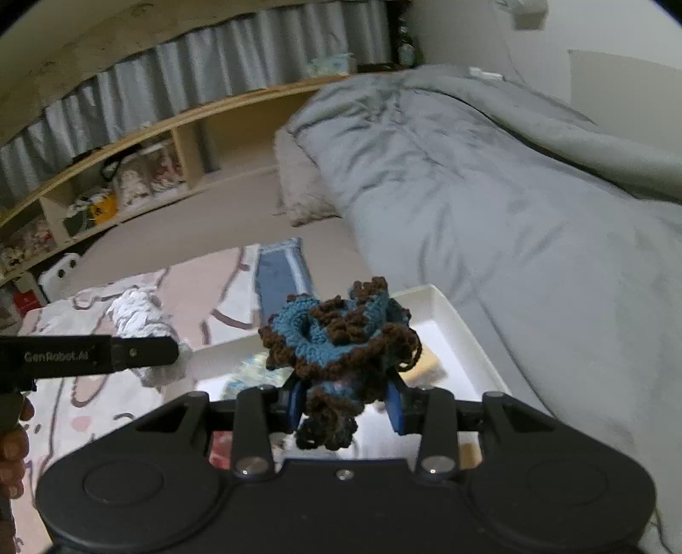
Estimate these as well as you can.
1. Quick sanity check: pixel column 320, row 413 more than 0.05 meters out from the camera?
yes
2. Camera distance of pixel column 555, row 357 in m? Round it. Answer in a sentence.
Pixel column 555, row 357 sits about 0.20 meters away.
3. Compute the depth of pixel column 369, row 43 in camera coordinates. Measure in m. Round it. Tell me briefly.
1.06 meters from the camera.
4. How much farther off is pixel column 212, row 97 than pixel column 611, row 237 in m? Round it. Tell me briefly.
Roughly 0.84 meters farther from the camera.
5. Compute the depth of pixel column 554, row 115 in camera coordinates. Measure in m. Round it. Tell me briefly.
0.48 meters, roughly.
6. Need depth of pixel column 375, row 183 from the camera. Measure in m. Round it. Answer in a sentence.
That's 0.54 meters.
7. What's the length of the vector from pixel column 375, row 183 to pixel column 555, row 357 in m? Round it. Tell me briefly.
About 0.44 meters, straight-line.
